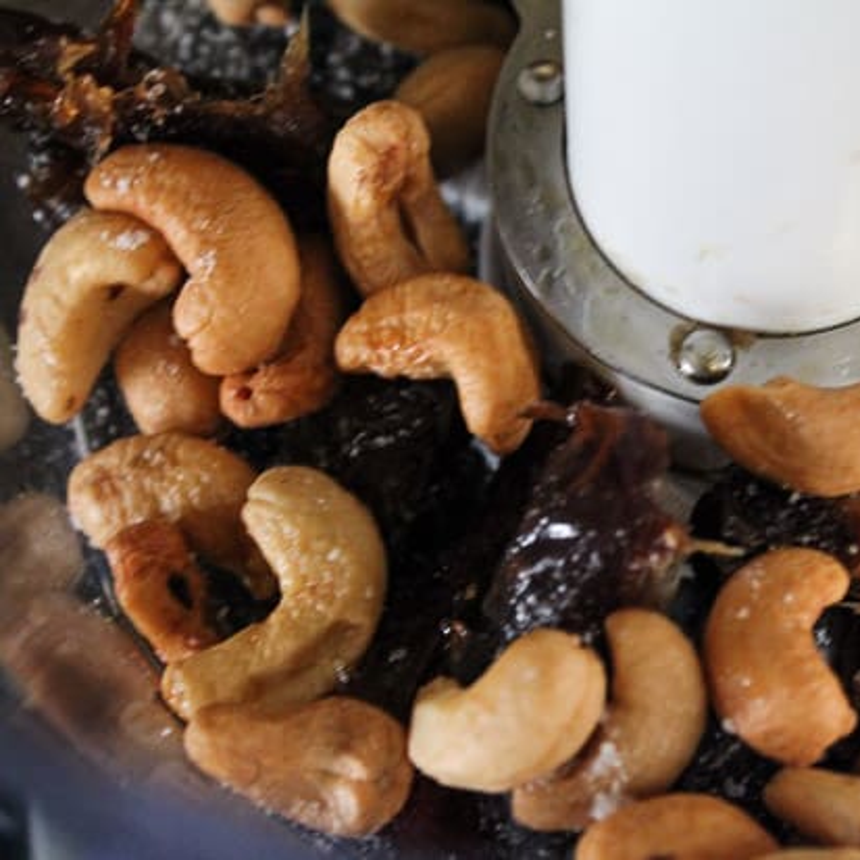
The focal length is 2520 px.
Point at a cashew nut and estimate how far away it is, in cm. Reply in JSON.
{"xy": [307, 604], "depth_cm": 25.8}
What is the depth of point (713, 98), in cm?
24.7
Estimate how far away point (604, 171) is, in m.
0.27
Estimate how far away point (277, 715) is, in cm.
25.1
